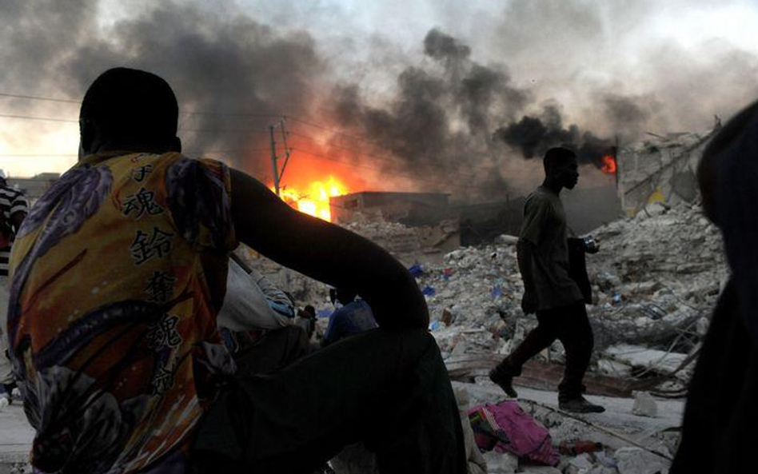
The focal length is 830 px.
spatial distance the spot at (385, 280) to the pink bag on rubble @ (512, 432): 6.3 feet
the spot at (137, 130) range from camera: 9.5 feet
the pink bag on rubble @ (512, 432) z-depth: 14.6 feet
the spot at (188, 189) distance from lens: 8.9 feet
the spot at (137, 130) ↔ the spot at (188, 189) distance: 1.2 feet
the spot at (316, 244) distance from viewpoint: 9.2 feet
